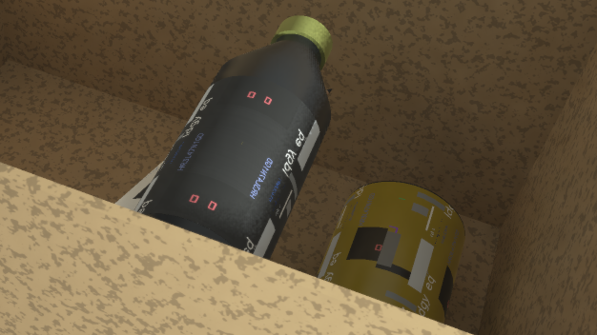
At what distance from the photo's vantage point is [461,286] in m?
0.55

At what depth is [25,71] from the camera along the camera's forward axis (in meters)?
0.62

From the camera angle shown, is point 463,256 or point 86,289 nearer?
point 86,289

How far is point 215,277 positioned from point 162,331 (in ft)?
0.15

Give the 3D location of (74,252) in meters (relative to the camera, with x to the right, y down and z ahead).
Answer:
(-0.076, 0.029, 0.292)

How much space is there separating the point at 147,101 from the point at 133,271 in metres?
0.33

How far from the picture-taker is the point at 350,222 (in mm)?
490

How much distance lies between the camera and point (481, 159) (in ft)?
1.80

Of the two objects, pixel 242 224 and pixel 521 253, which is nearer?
pixel 242 224

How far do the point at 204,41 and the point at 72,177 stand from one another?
0.12 m

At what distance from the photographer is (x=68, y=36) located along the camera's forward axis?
0.59 metres

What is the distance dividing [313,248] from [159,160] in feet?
0.40

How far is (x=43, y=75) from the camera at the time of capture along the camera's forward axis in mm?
619

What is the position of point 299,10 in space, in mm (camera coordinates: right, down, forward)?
(1, -93, 513)

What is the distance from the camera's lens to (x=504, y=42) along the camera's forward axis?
0.48m

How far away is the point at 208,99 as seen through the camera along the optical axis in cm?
38.7
